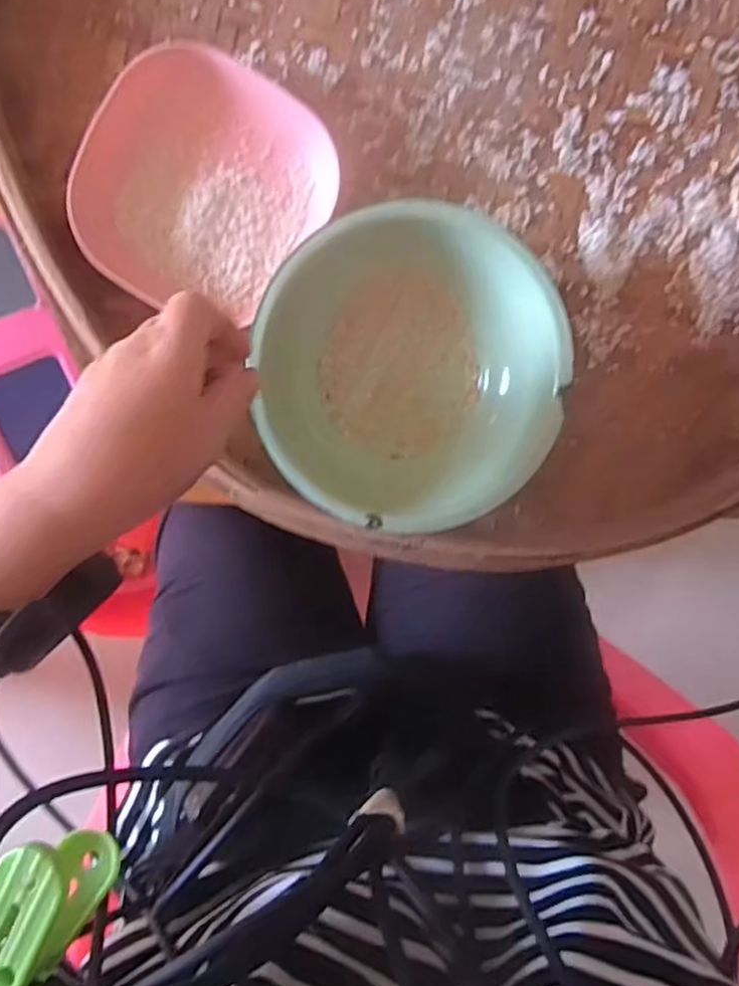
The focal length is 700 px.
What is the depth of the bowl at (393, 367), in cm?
43.8
